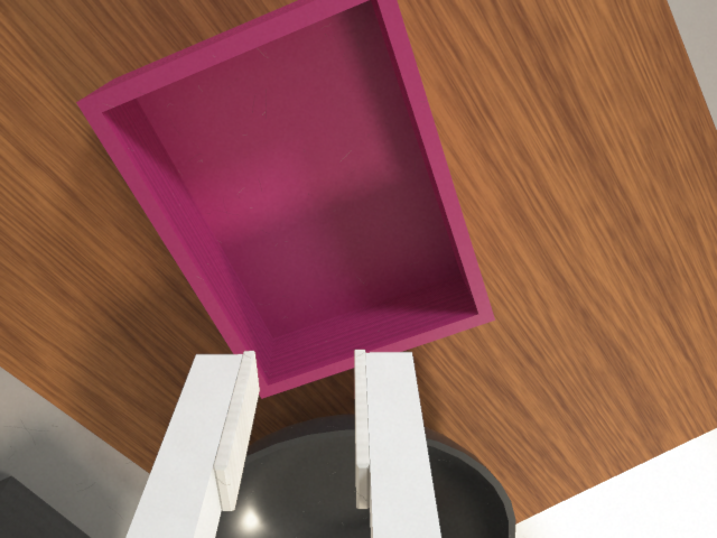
Distance, the tray at column 300, row 187 to the spot at pixel column 446, row 526? about 17.6 cm
Does the bowl at column 326, row 488 fall at a range of less than 13 cm from the camera? True or false? false
which one is more distant the tray at column 300, row 187 or the spot at pixel column 446, row 526 the spot at pixel column 446, row 526
Find the depth of the spot at pixel column 510, row 286. about 21.3 cm
How far is the spot at pixel column 514, row 212 away from the bowl at column 326, row 488? about 15.1 cm
What distance separates the spot at pixel column 510, row 286 from the spot at pixel column 328, row 286? about 6.9 cm
